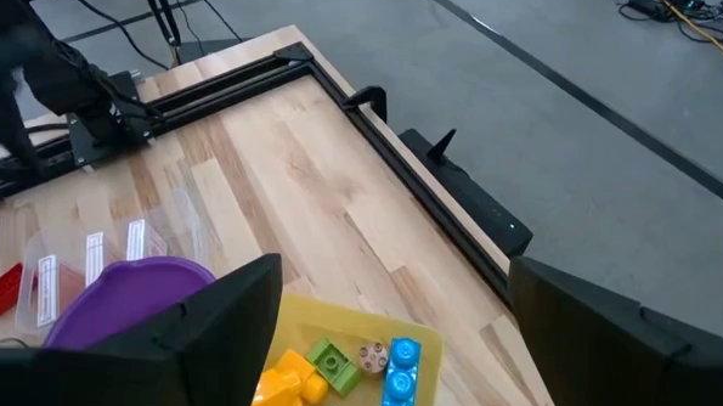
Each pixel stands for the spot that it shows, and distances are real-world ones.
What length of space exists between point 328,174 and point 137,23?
2.60 m

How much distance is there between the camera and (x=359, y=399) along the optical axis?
426mm

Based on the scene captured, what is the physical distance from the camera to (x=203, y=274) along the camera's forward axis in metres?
0.38

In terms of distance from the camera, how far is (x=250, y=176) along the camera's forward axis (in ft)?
2.04

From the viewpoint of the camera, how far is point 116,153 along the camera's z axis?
2.121 ft

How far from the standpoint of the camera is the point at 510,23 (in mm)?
2302

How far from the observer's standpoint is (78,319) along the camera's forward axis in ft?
1.22

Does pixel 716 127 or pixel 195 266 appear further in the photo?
pixel 716 127

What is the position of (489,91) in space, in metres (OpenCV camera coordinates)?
(0.634, -0.553, 1.974)

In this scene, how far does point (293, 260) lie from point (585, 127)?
1.74 meters

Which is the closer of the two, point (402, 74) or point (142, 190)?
point (142, 190)

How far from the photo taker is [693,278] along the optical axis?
1.36 m

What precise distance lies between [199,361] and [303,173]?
1.854 ft

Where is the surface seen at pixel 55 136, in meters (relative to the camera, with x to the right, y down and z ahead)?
(-0.542, -0.117, 0.695)

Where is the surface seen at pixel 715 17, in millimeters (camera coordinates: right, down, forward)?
(1923, -1008, 2158)

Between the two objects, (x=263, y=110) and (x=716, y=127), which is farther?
(x=716, y=127)

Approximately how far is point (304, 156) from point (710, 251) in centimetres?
156.9

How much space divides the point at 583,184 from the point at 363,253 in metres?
1.42

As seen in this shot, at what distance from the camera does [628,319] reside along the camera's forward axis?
0.07m

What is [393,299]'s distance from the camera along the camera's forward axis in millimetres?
493

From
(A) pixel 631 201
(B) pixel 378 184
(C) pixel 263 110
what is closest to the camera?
(B) pixel 378 184

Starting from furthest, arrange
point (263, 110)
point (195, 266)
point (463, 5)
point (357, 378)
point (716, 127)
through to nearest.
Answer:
point (463, 5) → point (716, 127) → point (263, 110) → point (357, 378) → point (195, 266)

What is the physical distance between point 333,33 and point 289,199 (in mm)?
2035
